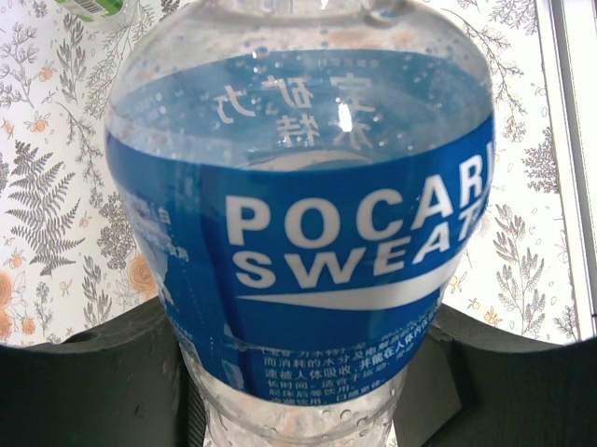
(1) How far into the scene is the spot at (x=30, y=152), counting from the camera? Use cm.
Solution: ~41 centimetres
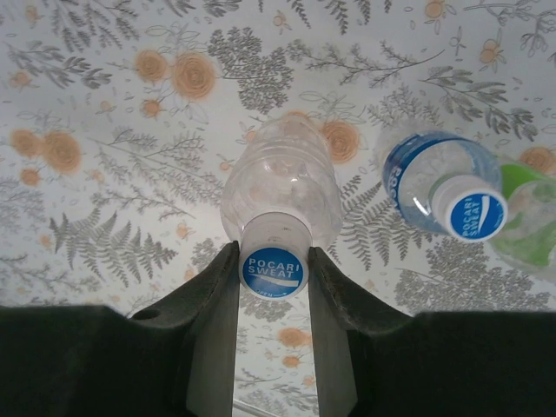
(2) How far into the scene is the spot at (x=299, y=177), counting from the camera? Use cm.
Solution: ~17 centimetres
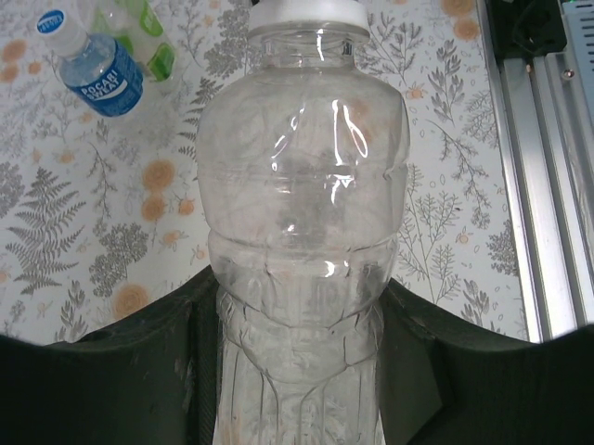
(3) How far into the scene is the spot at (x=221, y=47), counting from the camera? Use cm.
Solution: ~46 centimetres
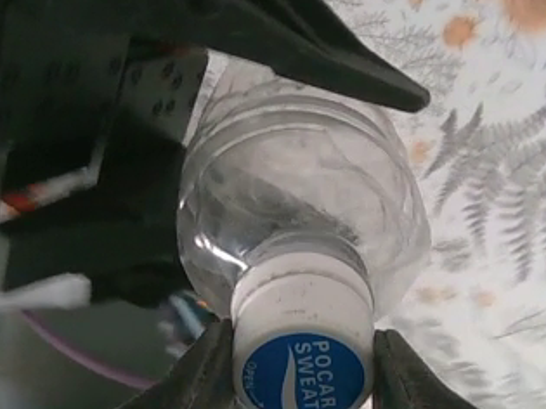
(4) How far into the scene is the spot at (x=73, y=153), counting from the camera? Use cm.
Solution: ~22 centimetres
